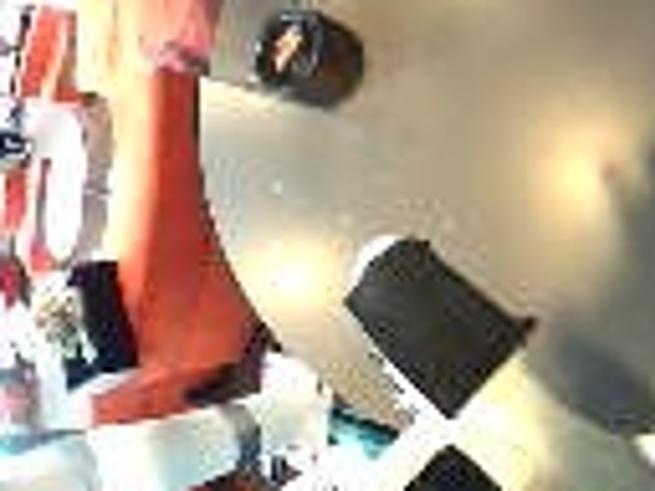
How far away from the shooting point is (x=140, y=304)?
41.98 inches

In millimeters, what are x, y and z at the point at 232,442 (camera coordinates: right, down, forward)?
(-105, 255, 464)

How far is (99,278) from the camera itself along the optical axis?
1094 mm

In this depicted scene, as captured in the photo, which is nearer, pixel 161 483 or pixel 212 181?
pixel 161 483

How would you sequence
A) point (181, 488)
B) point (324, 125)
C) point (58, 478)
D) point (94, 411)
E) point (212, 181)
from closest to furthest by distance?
1. point (58, 478)
2. point (181, 488)
3. point (324, 125)
4. point (212, 181)
5. point (94, 411)

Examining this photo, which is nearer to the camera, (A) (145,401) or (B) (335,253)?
(B) (335,253)

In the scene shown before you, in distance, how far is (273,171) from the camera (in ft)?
1.829

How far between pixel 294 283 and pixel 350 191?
0.490ft

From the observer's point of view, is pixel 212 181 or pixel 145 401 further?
pixel 145 401

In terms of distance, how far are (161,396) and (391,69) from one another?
1540 mm

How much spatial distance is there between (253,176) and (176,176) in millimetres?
586

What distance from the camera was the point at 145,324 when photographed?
1.098 metres

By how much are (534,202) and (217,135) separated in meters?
0.491

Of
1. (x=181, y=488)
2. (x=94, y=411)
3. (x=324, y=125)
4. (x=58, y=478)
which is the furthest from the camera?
(x=94, y=411)

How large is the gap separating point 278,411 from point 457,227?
1.154ft

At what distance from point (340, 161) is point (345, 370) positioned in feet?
0.851

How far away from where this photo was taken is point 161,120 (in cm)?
100.2

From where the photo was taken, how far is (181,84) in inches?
40.76

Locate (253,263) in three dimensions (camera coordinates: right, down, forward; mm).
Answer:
(-110, 29, 584)

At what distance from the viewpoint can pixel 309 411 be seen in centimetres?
58.6

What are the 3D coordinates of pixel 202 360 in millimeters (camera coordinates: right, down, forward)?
(-445, 445, 1385)

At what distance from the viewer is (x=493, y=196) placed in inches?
15.17

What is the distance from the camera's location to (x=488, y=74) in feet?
1.242
